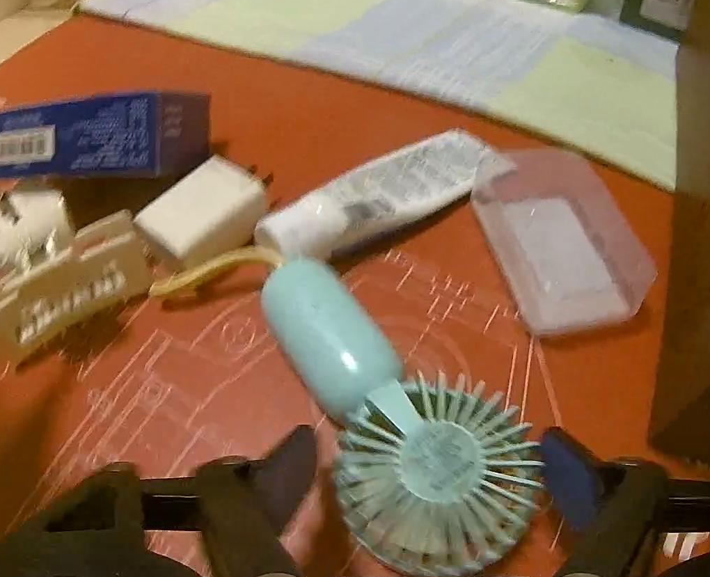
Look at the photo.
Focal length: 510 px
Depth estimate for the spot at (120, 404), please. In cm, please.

19.6 cm.

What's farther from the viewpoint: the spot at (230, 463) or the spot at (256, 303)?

The spot at (256, 303).

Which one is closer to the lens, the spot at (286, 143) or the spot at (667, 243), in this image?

The spot at (667, 243).

